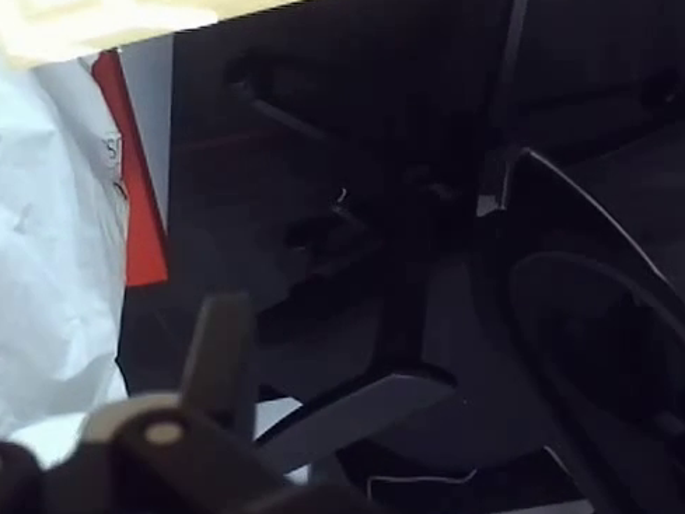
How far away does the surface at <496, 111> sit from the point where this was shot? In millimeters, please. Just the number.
1352
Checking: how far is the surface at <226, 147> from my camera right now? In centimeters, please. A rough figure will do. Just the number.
159
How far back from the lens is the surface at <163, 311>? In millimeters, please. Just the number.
1903
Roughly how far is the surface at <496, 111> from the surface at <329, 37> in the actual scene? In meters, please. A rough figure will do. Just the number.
0.27
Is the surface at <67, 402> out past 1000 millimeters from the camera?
Nope
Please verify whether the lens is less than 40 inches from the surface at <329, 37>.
Nope
